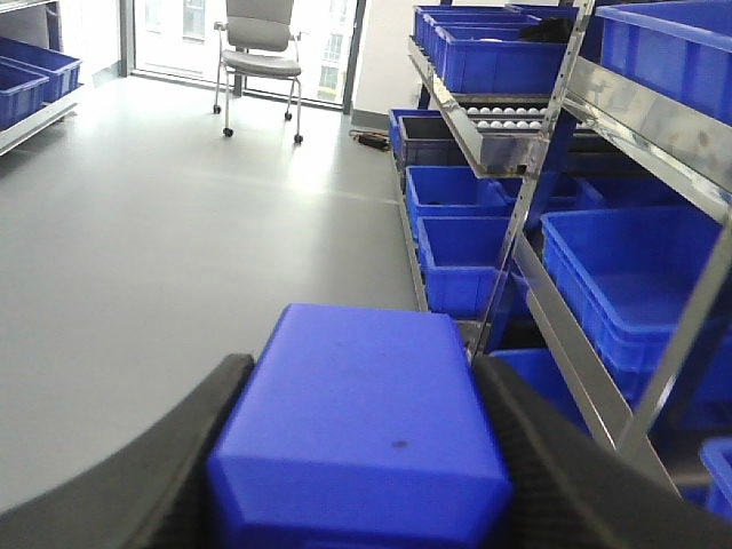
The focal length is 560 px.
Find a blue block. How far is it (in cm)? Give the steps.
Pixel: (357, 443)
Edges: (225, 426), (488, 426)
Size in pixels = 488 − 225 = 263 px
Physical size ≈ 4.2 cm
Depth = focal length × physical size / size in pixels = 560 × 4.2 / 263 = 8.9 cm
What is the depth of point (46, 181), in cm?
258.4
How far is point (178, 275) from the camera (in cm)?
207.2
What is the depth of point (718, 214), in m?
0.72
